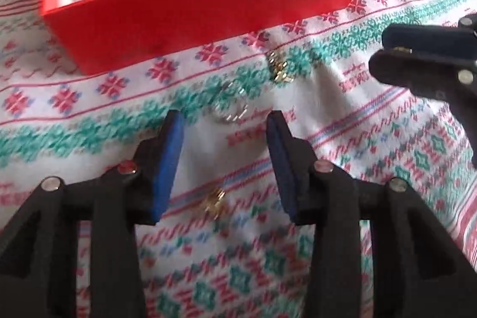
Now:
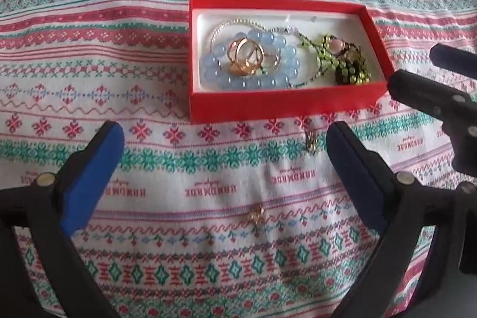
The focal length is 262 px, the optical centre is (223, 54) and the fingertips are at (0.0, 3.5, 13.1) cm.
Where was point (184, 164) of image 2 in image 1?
[84, 141]
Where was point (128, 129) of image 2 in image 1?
[0, 105]
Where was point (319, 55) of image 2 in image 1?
out of view
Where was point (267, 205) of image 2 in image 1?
[228, 182]
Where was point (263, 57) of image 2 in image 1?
out of view
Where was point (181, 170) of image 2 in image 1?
[81, 151]
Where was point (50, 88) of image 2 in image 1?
out of view
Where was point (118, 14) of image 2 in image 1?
out of view
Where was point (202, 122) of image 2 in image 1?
[102, 72]
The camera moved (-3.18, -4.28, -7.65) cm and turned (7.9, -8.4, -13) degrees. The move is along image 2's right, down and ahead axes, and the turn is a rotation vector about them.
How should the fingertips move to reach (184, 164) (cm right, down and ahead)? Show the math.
Match in image 1: (84, 141)
Lens distortion: too large to triangulate
Depth by eye ≈ 19.2 cm
Right of the camera ≈ -3.1 cm
Down from the camera ≈ 8.7 cm
From the fingertips = (right, down, depth) − fingertips = (-3.1, 8.7, 19.2) − (0.0, 3.5, 13.1) = (-3.1, 5.2, 6.1) cm
If I closed now, would that point be between the fingertips? no
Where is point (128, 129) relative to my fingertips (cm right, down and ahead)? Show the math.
Match in image 1: (0, 105)
Lens distortion: too large to triangulate
Depth by eye ≈ 18.8 cm
Right of the camera ≈ -7.4 cm
Down from the camera ≈ 5.9 cm
From the fingertips = (right, down, depth) − fingertips = (-7.4, 5.9, 18.8) − (0.0, 3.5, 13.1) = (-7.4, 2.4, 5.7) cm
If I closed now, would that point be between the fingertips? no
